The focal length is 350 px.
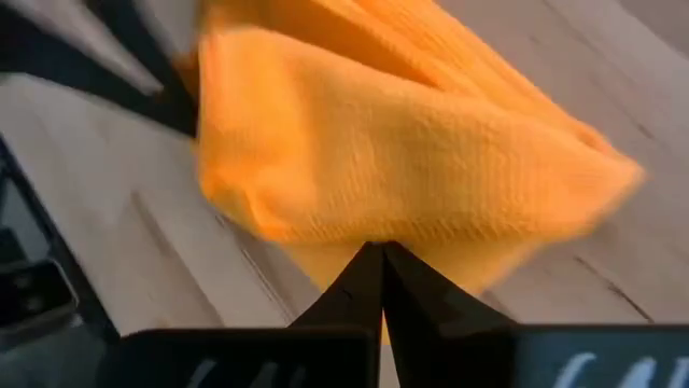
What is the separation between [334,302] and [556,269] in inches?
3.68

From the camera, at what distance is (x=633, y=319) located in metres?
0.113

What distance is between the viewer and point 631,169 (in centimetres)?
10.4

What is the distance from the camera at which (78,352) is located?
0.815 ft

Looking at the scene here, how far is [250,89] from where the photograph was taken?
131mm

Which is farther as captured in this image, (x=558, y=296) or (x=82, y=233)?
(x=82, y=233)

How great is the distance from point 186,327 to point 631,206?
228 mm

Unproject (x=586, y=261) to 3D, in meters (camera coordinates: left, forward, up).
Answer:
(-0.080, 0.117, -0.022)

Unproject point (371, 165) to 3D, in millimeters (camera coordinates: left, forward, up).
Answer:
(-7, 116, 10)

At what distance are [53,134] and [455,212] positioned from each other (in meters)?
0.287

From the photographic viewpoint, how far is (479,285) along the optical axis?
0.392ft

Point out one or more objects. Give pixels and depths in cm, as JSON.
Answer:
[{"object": "towel", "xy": [398, 151], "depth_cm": 11.3}]

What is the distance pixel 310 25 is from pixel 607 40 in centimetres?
9.9

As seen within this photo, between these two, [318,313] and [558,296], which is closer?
[318,313]

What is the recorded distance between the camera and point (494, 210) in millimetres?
104

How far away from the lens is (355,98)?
11.7 cm

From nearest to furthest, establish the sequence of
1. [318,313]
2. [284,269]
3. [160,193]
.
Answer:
[318,313], [284,269], [160,193]

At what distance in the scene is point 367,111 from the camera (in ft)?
0.378
